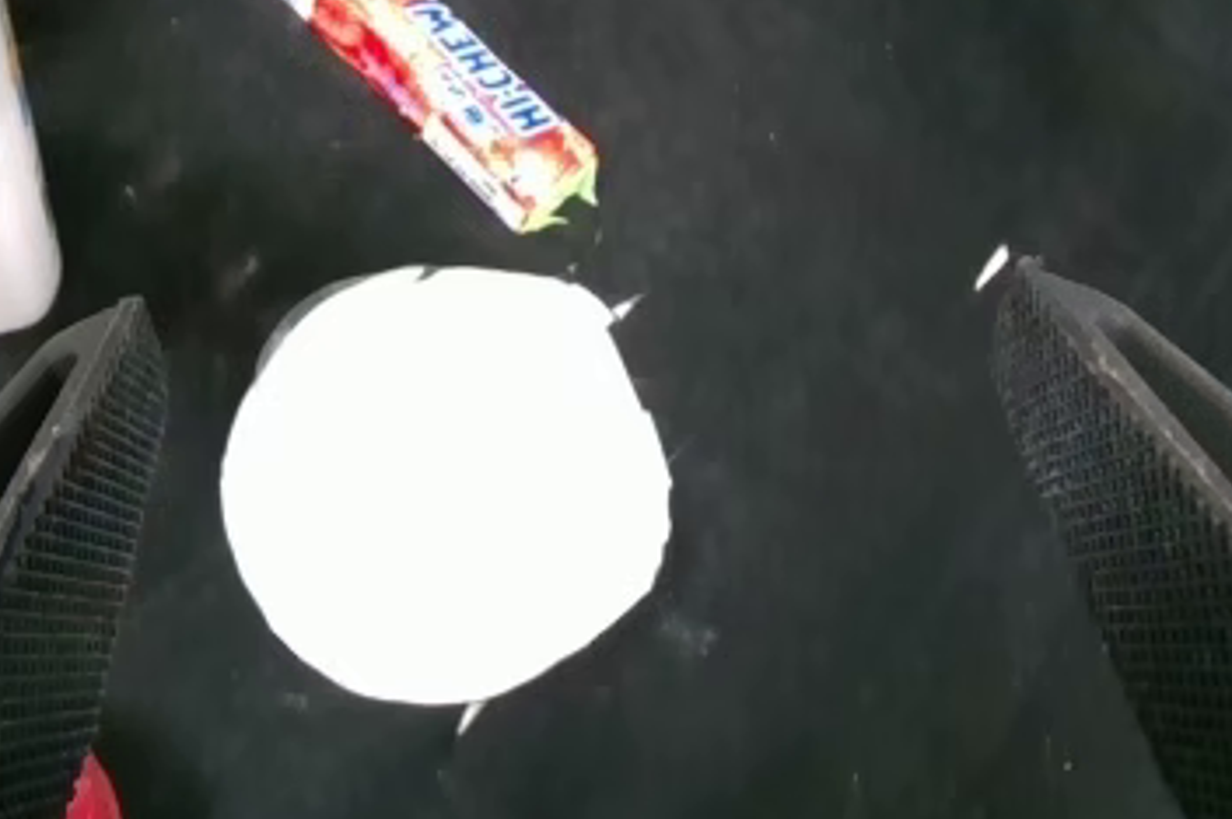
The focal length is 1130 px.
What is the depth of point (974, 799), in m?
0.299
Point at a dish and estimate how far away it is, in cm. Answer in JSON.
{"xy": [449, 477], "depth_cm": 26.1}
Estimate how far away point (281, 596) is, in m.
0.259
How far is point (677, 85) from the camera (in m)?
0.350
